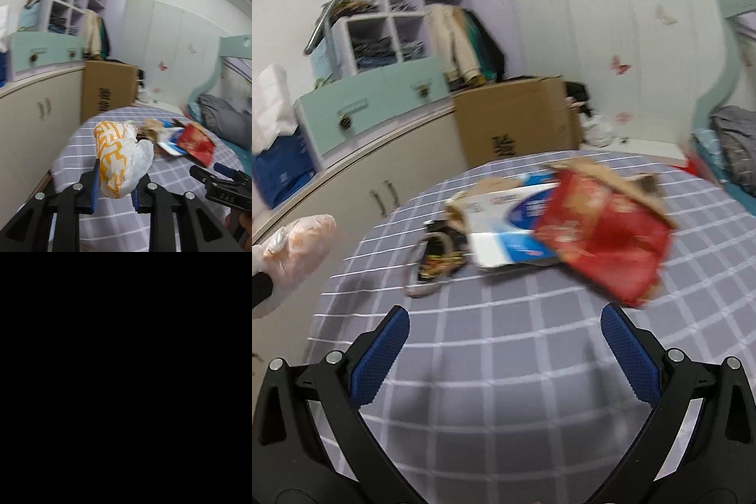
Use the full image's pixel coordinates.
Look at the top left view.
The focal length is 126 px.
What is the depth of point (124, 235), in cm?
13.7
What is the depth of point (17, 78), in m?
0.510
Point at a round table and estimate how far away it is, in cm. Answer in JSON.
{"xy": [172, 178], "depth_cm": 23.7}
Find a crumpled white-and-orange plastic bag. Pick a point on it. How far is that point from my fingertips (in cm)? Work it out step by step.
Where the fingertips would meet: at (113, 163), depth ≈ 13.1 cm
Crumpled white-and-orange plastic bag: at (121, 155), depth ≈ 9.5 cm
Ahead = object depth − fingertip depth = 9.5 − 13.1 = -3.6 cm
Right of the fingertips ≈ 0.6 cm
Down from the fingertips ≈ -1.6 cm
Total distance = √(ahead² + right² + down²) = √((-3.6)² + 0.6² + (-1.6)²) = 4.0 cm
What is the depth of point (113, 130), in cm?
15.7
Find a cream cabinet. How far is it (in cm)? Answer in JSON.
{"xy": [10, 125], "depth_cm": 46.8}
